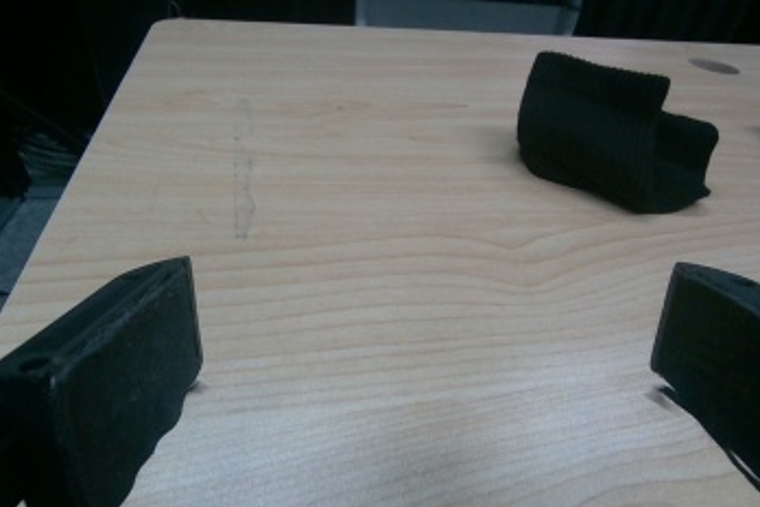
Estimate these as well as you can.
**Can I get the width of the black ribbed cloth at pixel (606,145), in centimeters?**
approx. 6.6 cm

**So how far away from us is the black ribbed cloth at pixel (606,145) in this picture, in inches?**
approx. 9.7 in

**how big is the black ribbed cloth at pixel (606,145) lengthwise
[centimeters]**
approx. 10.7 cm

